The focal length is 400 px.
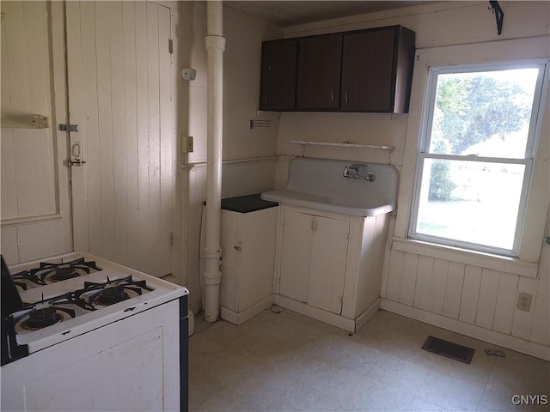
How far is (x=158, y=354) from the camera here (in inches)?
55.1

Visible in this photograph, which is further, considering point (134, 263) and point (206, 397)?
point (134, 263)

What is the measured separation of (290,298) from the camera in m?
3.14

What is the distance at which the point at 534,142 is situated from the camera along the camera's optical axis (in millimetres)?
2506

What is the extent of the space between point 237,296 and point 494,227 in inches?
73.2

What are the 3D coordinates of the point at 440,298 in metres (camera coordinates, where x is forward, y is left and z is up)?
(2.95, -1.23, -0.69)

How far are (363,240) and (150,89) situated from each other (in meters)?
1.70

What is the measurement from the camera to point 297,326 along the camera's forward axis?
114 inches

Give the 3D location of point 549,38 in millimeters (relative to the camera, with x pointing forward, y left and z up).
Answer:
(2395, -1654, 1012)

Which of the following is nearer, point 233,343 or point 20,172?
point 20,172

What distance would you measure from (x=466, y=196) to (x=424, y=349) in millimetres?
1102

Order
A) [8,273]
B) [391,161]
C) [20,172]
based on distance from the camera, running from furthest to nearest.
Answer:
[391,161] → [20,172] → [8,273]

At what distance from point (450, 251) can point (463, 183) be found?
0.49 meters

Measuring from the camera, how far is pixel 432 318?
2.99m

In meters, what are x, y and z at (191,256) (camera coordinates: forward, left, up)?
(2.92, 0.62, -0.37)

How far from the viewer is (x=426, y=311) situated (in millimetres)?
3016

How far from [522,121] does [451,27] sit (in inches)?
31.4

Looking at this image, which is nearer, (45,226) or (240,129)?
(45,226)

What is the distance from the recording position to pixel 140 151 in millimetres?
2459

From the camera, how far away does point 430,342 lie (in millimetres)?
2740

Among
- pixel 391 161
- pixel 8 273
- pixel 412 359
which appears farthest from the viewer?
pixel 391 161

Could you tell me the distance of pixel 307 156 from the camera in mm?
3479

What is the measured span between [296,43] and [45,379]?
2.75m
